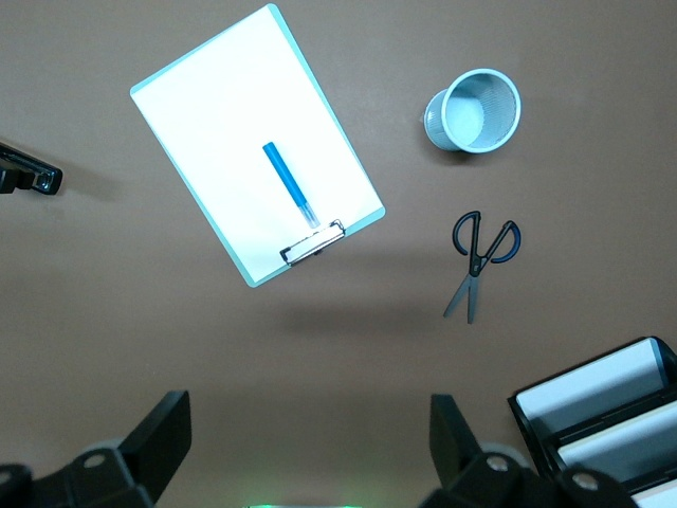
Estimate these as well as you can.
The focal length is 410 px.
the depth at the spot at [509, 23]?
[A] 13.5 in
[B] 20.7 in
[C] 8.8 in
[D] 31.8 in
Answer: B
Where along the depth axis is the spot at [287, 158], counting from the camera?
[A] 21.8 in
[B] 35.3 in
[C] 13.5 in
[D] 8.3 in
Answer: A
Tell me if the spot at [190, 351] is nearer to the camera than 45 in.
[A] Yes
[B] No
Answer: A
How far does the spot at [174, 125] lie from the point of view of this shot?
[A] 91.4 in
[B] 21.4 in
[C] 44.2 in
Answer: B
What depth would a depth sensor at the camera report for the spot at [263, 360]?
[A] 24.1 in
[B] 50.2 in
[C] 11.5 in
Answer: A
